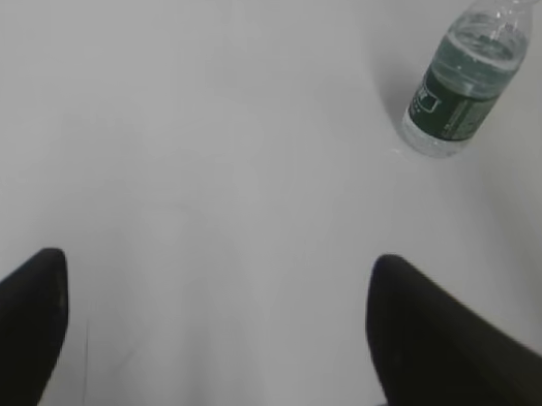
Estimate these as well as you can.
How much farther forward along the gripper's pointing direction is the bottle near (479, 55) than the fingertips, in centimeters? 26.2cm.
